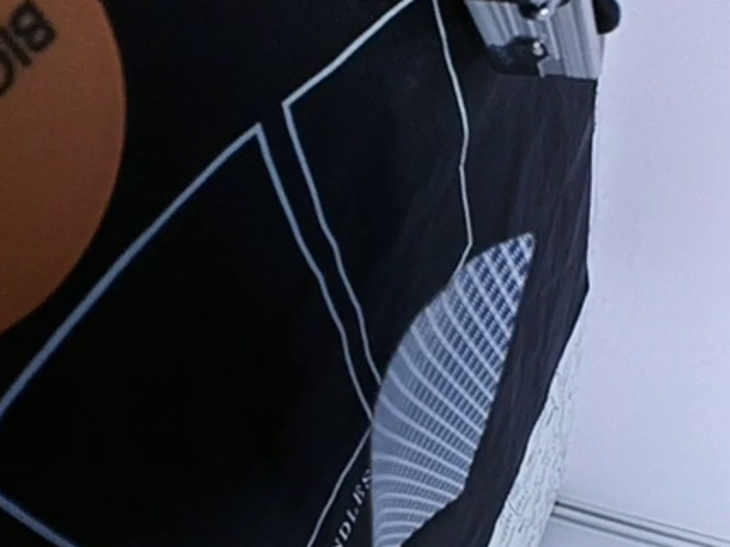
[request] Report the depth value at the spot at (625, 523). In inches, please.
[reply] Roughly 30.7 in
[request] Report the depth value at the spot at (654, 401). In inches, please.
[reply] Roughly 23.8 in
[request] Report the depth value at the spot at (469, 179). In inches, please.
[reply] Roughly 7.4 in
